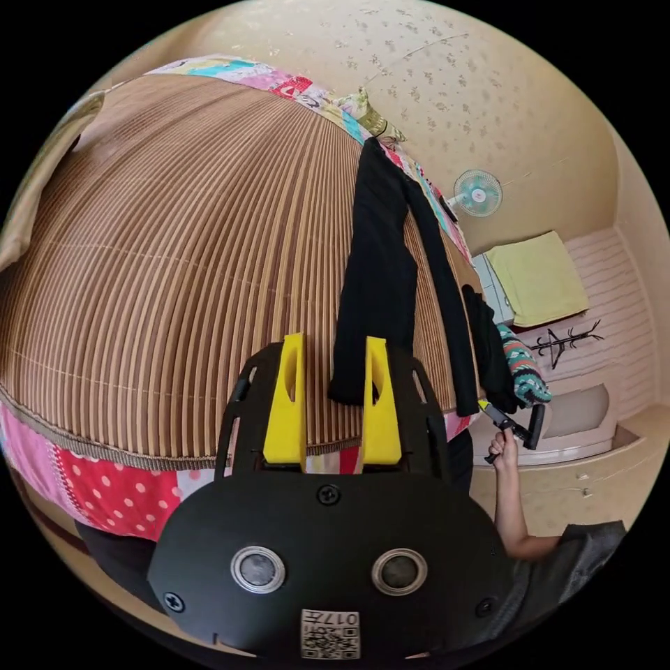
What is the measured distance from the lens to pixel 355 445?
0.20 metres

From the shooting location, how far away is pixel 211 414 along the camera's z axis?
124 mm

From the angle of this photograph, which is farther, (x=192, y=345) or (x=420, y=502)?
(x=192, y=345)

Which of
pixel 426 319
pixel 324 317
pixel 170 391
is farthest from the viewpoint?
pixel 426 319

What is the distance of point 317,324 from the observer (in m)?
0.21

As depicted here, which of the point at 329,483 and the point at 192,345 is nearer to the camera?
the point at 329,483

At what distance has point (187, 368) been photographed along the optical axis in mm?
119

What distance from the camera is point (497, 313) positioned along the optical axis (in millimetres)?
1638

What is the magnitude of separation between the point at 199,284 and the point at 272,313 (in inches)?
2.78

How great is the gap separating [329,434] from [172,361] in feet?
0.51

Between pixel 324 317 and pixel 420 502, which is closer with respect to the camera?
pixel 420 502

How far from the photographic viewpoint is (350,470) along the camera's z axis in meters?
0.20

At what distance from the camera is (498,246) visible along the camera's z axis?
1.61 m

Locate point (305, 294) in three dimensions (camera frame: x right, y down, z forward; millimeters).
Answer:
(-35, -52, 207)

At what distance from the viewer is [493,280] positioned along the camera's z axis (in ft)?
5.49

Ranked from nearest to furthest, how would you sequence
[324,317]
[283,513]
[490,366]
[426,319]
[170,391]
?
[283,513] < [170,391] < [324,317] < [426,319] < [490,366]

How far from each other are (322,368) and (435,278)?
42.3 centimetres

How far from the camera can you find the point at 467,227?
1.55 meters

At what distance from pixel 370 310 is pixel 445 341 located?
11.55 inches

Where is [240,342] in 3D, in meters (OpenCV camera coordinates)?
(-0.081, -0.001, 0.152)

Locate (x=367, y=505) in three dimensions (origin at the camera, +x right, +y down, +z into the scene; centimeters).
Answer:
(0.8, 4.5, 4.3)

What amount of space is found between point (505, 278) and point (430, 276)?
1960 mm

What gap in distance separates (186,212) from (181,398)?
0.552 feet
